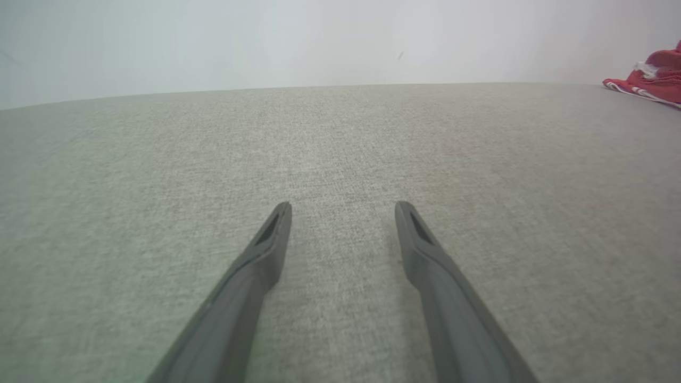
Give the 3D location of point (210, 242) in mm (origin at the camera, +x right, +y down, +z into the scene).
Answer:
(-51, 16, 101)

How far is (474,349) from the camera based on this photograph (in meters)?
0.06

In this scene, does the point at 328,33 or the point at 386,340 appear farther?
the point at 328,33

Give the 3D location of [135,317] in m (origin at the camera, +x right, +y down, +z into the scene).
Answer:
(-0.066, 0.037, 0.079)

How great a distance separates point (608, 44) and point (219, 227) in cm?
84.0

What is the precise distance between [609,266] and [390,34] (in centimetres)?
45.4

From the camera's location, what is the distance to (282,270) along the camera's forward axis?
0.09 m

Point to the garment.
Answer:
(651, 80)

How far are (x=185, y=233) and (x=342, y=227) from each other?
0.06 meters

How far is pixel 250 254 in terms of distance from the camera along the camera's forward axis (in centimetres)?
7.9

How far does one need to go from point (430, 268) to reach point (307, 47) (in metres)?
0.44

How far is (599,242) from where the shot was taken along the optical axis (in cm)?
10.9

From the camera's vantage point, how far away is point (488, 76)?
20.06 inches

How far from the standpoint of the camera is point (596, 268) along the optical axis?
0.325ft

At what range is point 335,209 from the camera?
0.12 m

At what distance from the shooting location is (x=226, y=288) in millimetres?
68

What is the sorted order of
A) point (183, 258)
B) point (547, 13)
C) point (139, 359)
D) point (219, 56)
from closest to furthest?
point (139, 359) → point (183, 258) → point (219, 56) → point (547, 13)

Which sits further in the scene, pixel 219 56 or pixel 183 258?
pixel 219 56
